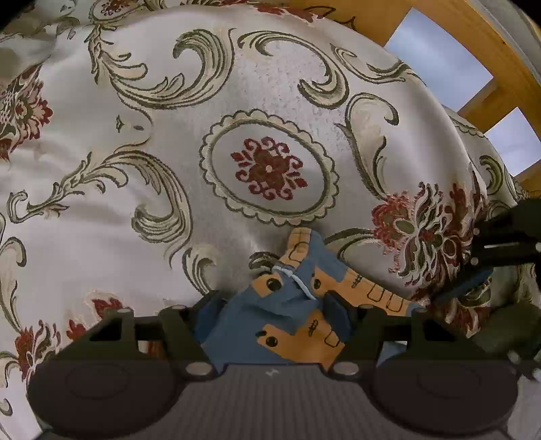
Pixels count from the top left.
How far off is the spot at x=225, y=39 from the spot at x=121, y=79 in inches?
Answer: 2.9
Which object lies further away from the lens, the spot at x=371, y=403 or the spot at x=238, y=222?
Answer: spot at x=238, y=222
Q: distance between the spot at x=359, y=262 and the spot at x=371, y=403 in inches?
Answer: 5.0
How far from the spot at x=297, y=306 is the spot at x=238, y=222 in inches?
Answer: 2.4
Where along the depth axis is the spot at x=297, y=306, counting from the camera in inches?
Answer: 5.2
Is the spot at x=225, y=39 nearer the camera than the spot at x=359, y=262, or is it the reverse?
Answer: spot at x=225, y=39
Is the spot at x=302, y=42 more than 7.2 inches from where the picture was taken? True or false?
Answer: false
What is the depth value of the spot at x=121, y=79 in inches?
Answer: 4.7
